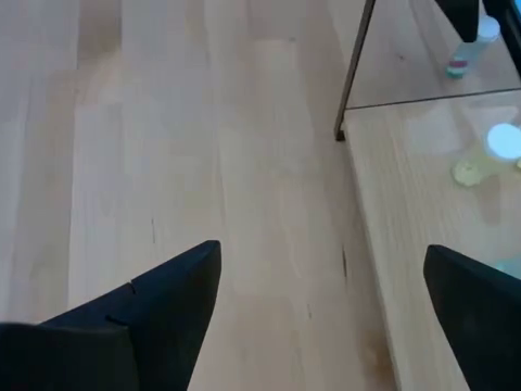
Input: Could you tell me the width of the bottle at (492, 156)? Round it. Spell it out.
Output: three centimetres
